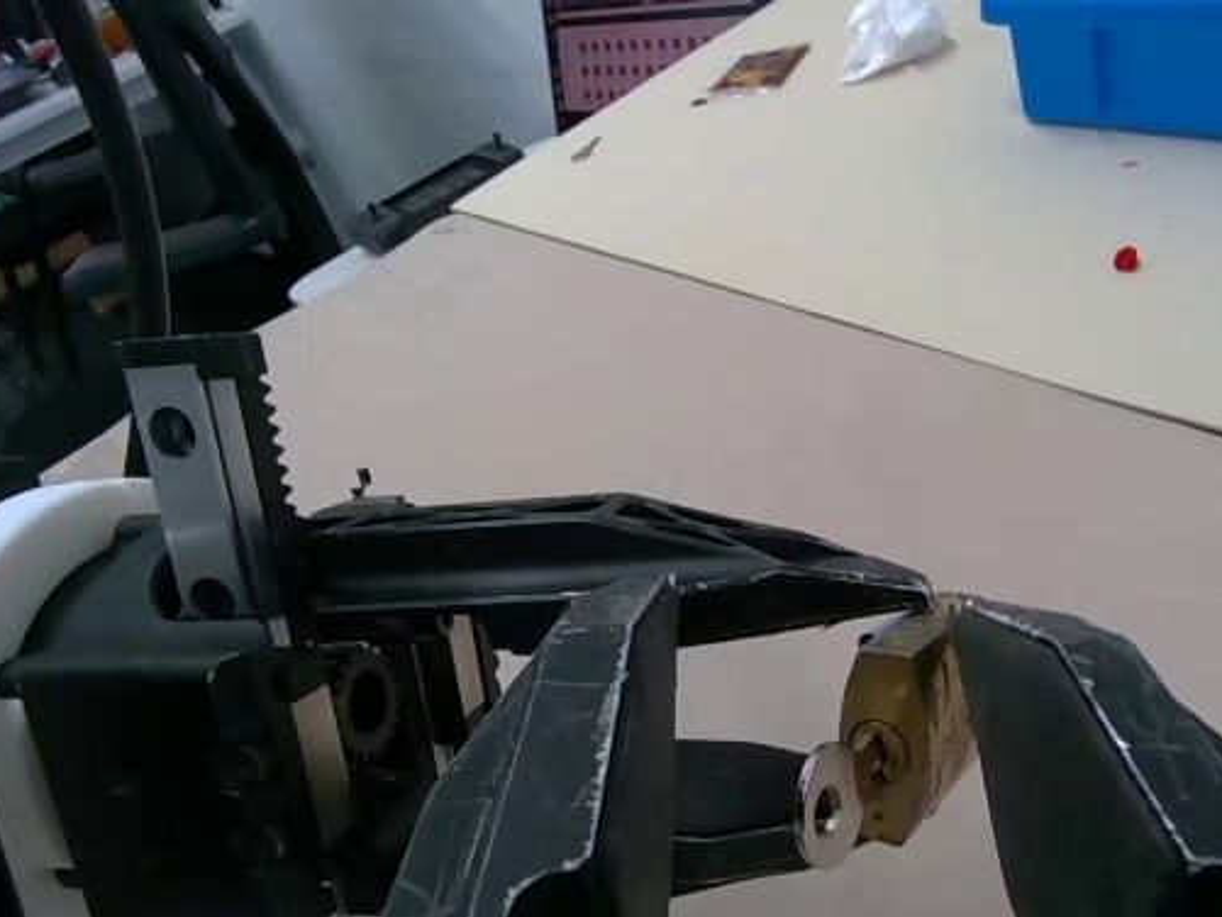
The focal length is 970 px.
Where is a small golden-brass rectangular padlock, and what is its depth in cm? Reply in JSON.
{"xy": [911, 723], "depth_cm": 12.6}
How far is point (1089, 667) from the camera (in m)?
0.078
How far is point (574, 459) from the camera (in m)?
0.374
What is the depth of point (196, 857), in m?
0.116
